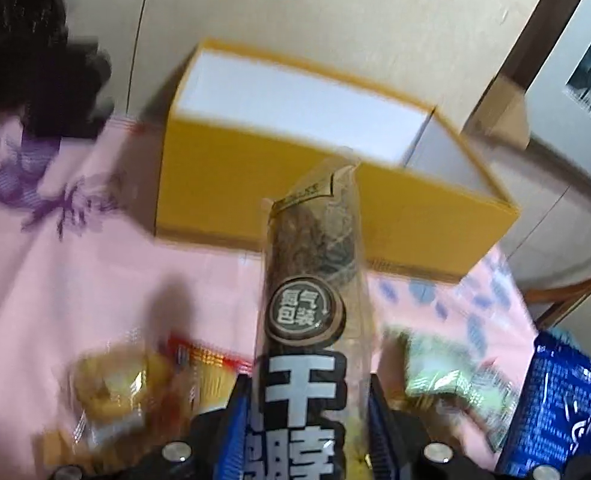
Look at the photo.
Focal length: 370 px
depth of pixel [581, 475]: 0.113 m.
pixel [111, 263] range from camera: 0.267 m.
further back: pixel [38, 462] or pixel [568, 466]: Pixel [38, 462].
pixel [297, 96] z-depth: 0.448 m.
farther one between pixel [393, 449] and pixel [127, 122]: Pixel [127, 122].
